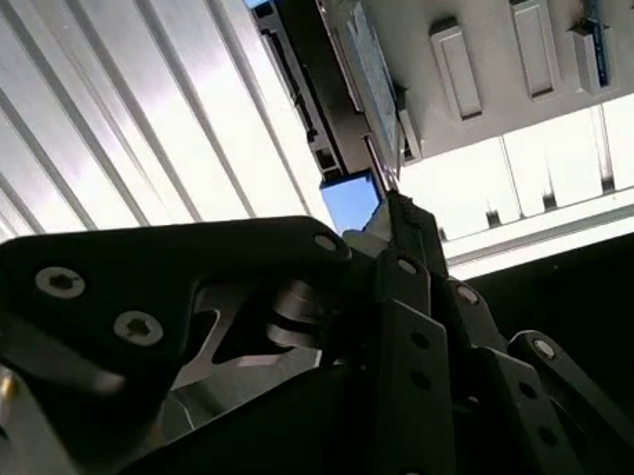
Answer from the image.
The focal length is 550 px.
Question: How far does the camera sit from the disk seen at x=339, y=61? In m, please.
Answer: Roughly 0.190 meters.

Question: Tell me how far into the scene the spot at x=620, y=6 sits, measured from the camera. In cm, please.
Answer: I'd say 29.7 centimeters.

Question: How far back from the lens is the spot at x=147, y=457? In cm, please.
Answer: 6.3 centimeters from the camera.

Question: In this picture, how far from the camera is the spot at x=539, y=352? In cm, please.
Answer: Maybe 11.0 centimeters.

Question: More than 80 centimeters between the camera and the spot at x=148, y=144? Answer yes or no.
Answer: no

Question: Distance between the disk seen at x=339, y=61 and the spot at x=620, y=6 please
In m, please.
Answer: I'd say 0.207 meters.

